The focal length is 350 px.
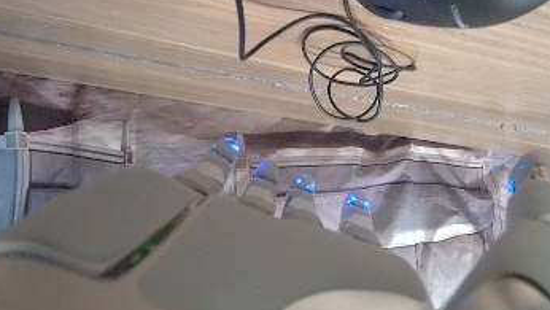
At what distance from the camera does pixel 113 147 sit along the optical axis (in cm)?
66.4

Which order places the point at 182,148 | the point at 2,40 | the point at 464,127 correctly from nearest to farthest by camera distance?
the point at 2,40 < the point at 464,127 < the point at 182,148

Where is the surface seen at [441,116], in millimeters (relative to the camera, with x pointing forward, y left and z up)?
(479, -245, 52)

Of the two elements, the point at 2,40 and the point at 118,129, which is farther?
the point at 118,129

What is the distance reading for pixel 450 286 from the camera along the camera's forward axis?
0.721 metres

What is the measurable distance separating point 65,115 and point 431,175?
0.714 m

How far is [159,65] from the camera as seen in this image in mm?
461

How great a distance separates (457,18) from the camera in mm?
137

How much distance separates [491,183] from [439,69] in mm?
600

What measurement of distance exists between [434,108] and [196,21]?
32.1 centimetres

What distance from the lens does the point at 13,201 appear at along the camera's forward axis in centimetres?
66.8

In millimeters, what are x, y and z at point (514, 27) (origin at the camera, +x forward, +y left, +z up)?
(199, -154, 76)

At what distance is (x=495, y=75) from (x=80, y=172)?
25.59 inches

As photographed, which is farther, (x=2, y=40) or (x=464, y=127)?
(x=464, y=127)

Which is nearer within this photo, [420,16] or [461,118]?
[420,16]

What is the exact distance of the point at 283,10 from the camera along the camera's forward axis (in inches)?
9.52

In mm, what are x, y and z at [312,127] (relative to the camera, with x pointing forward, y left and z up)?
(704, -80, 51)

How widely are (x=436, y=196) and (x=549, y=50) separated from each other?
1.872ft

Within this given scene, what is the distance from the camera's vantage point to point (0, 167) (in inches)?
25.57

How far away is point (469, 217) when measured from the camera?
2.377ft

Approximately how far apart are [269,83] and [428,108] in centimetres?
21.7

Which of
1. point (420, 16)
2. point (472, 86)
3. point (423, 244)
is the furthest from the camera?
point (423, 244)

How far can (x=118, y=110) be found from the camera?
671 mm
